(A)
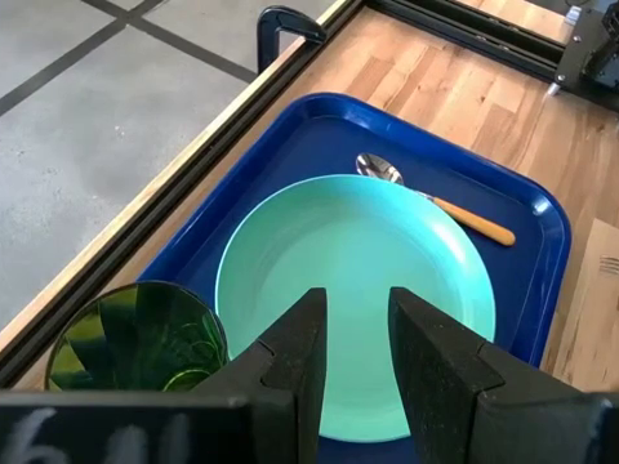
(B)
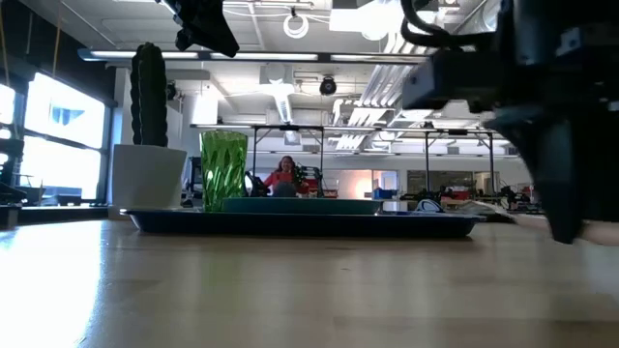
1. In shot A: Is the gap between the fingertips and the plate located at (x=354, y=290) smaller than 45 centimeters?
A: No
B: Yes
B
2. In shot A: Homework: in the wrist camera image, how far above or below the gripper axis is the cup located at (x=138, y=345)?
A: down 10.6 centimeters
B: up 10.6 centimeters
A
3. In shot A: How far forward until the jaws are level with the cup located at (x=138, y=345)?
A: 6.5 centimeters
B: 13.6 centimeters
B
